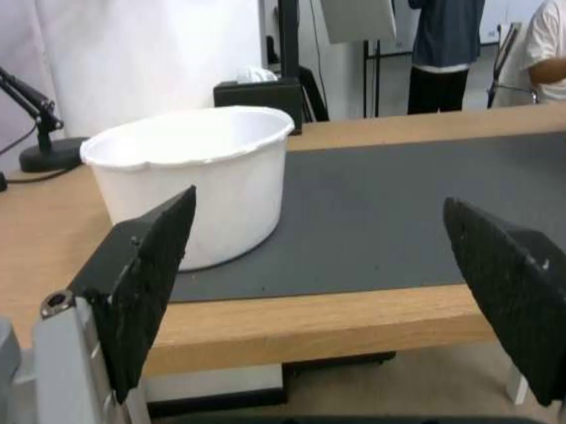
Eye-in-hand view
For this image, determine the depth of point x=397, y=170. Measure in millimetres. Roughly is fine.
520 millimetres
Ranking the bowl at x=187, y=173 and point x=310, y=37 by distance from the camera, which comes out farther?
point x=310, y=37
What depth would a depth sensor at the camera report for point x=152, y=104 in millimetres? Roughly is fine.
864 millimetres
For point x=541, y=117 and point x=231, y=344, which is farther from the camera?
point x=541, y=117
Checking: how far is point x=201, y=62 from my camera right now in millimetres? Roughly is fine.
838 millimetres
